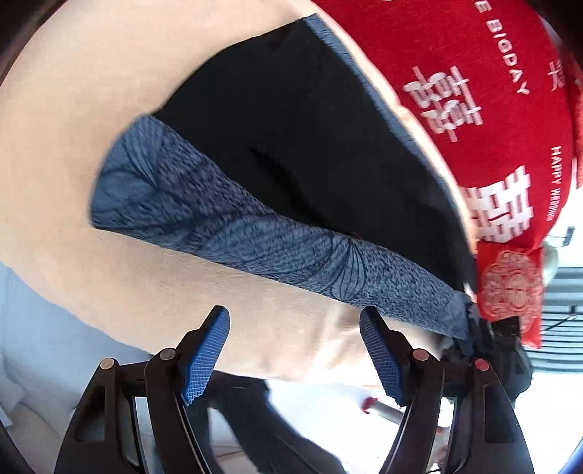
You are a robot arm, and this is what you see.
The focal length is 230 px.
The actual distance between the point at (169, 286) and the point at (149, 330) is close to four centimetres.
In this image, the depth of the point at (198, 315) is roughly fourteen centimetres.
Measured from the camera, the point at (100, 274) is ten centimetres away.
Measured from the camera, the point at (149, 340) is thirteen centimetres away.
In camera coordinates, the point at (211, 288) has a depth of fourteen centimetres.
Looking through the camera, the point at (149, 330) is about thirteen centimetres away.
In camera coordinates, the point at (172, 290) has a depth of thirteen centimetres.
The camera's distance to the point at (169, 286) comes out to twelve centimetres.
